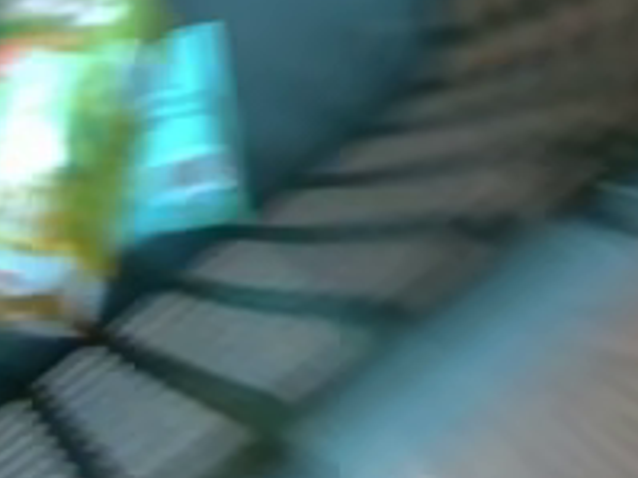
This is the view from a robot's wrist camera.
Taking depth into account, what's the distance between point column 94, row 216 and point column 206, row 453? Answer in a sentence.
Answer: That's roughly 166 millimetres.
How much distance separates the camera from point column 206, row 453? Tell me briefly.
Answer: 230 millimetres.
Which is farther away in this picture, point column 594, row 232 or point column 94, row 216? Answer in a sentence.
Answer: Point column 94, row 216 is further away.
